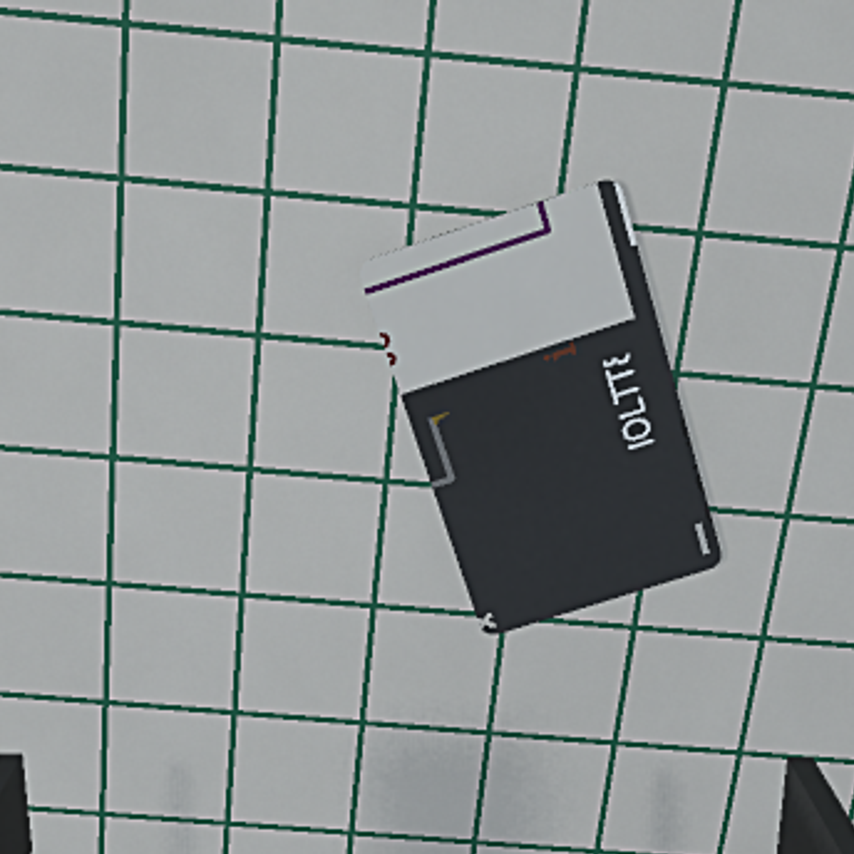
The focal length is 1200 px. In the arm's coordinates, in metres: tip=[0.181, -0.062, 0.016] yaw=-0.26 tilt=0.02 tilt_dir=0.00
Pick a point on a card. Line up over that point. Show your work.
Card: at (544, 408)
Spot straight below the gripper: (394, 524)
Offset right in the picture: about 0.031 m
Offset up in the picture: about 0.026 m
Picture right, in the arm's axes = (cos(yaw), sin(yaw)) = (cos(-0.26), sin(-0.26)) = (0.966, -0.257)
Picture up, in the arm's axes = (-sin(yaw), cos(yaw)) = (0.257, 0.966)
Move = offset right * picture right + offset up * picture up = 0.031 * (0.966, -0.257) + 0.026 * (0.257, 0.966) = (0.037, 0.017) m
New position = tip + move = (0.181, -0.062) + (0.037, 0.017) = (0.218, -0.045) m
Length of the move = sqrt(0.037^2 + 0.017^2) = 0.041 m
Lined up to begin with (within 0.02 m)? 0.041 >= 0.02, so no
